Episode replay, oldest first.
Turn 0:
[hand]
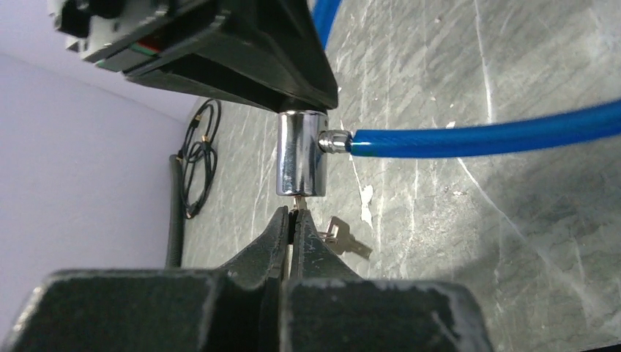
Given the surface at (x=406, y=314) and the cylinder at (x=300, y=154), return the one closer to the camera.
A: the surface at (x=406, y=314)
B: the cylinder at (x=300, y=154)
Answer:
A
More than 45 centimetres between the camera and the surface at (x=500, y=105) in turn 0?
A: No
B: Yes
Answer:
A
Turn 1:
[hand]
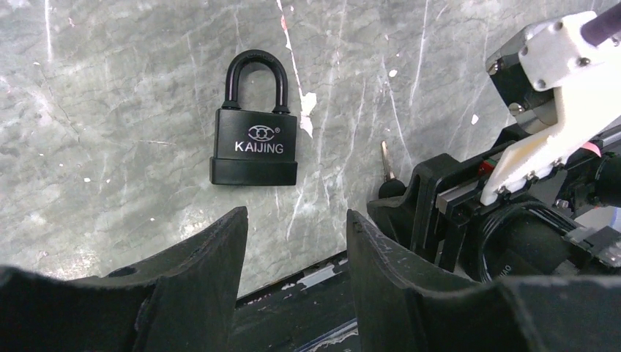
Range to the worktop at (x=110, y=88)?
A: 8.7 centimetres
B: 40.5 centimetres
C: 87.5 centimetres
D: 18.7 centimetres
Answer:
D
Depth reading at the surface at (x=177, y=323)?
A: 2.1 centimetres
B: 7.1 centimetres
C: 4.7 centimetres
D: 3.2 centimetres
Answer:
B
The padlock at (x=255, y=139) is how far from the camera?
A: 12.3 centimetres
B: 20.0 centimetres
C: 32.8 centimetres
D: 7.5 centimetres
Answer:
B
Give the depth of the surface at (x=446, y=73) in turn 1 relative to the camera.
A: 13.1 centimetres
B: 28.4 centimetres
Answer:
B
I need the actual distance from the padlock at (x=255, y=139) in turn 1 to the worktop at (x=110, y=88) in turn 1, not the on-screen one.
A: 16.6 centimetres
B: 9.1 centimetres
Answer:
B
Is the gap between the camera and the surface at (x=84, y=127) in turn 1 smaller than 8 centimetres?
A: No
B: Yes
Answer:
A
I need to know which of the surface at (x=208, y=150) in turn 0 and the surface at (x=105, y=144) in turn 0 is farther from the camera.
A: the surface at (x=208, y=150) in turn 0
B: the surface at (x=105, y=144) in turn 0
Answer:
B
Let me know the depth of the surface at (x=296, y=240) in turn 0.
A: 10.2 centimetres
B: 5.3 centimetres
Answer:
A
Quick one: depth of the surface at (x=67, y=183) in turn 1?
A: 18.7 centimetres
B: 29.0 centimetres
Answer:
A
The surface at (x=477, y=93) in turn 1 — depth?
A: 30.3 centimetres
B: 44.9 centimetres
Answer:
A
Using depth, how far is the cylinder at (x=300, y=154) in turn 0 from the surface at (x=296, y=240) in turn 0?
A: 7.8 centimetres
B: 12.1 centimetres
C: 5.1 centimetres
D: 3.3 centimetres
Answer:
C
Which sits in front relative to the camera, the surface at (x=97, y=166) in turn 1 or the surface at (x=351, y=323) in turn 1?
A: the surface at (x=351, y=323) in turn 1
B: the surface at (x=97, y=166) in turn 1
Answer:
B
